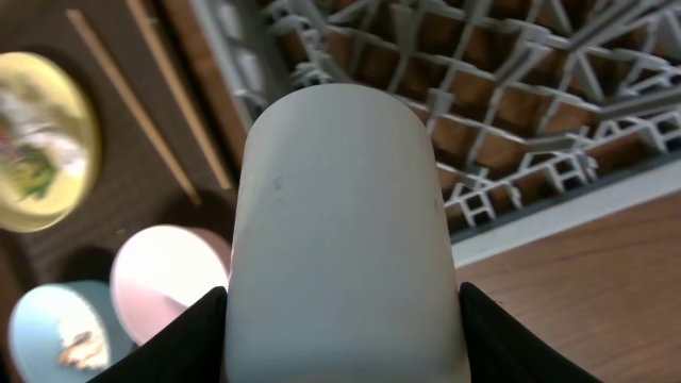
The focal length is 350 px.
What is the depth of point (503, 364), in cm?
6.9
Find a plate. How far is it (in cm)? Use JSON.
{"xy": [50, 150], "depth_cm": 36.7}
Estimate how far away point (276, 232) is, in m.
0.082
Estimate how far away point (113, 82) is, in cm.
34.6
